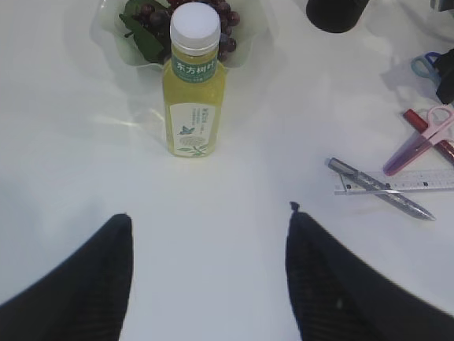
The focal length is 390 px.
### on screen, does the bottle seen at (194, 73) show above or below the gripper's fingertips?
Above

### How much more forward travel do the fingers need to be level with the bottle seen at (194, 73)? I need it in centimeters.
23

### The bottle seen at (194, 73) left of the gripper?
Yes

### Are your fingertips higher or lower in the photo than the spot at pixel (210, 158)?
Lower

